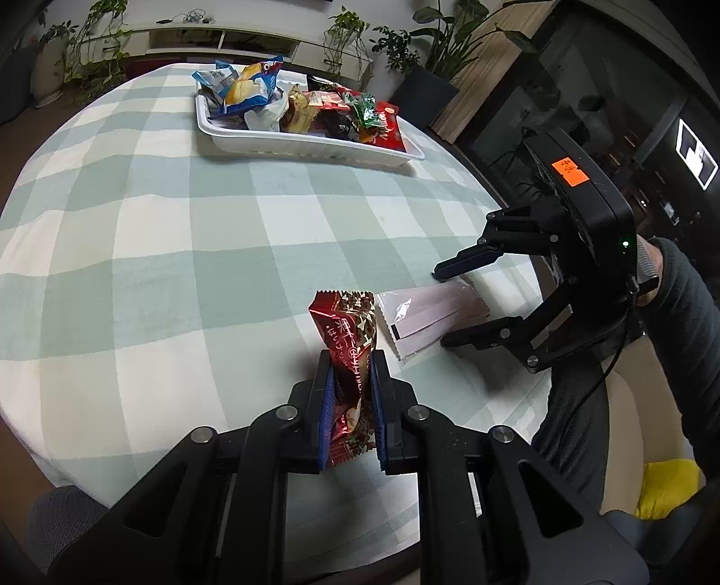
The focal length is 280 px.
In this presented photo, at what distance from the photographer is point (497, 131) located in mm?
2269

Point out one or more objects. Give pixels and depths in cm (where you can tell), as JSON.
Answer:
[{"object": "white tray", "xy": [316, 146], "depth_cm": 26.1}, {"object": "dark sleeve", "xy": [667, 324]}, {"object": "pink packet", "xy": [427, 314], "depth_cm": 20.6}, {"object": "low white shelf", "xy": [188, 40]}]

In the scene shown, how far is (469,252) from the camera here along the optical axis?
0.718 feet

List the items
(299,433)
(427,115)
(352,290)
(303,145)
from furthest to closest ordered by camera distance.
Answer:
(427,115), (303,145), (352,290), (299,433)

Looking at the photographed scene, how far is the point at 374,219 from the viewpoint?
0.857ft

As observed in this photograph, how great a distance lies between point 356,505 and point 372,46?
2400 millimetres

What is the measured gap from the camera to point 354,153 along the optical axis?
0.29 meters

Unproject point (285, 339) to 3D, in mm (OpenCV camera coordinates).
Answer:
(-40, 32, 160)

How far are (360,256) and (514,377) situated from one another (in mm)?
191

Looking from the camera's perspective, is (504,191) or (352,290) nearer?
(352,290)

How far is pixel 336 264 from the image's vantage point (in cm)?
21.0

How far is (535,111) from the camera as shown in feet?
6.47

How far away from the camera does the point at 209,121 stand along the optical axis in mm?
224

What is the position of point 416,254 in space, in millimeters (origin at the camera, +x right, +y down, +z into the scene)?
(60, -30, 260)

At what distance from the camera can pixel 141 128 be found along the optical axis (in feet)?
0.66

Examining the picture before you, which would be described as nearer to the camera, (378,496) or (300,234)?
(378,496)

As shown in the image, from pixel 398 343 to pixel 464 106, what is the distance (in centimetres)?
272.8

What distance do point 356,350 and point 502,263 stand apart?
318 millimetres
